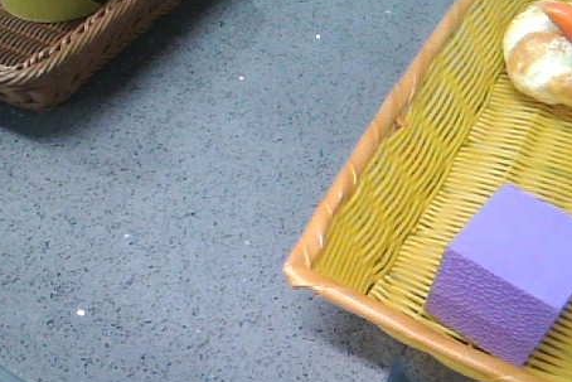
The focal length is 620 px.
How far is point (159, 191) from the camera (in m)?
0.434
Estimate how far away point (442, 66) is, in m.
0.423
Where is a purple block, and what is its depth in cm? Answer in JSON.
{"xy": [510, 271], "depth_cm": 30.1}
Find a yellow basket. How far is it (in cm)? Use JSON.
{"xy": [451, 135], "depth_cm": 42.9}
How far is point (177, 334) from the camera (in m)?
0.366
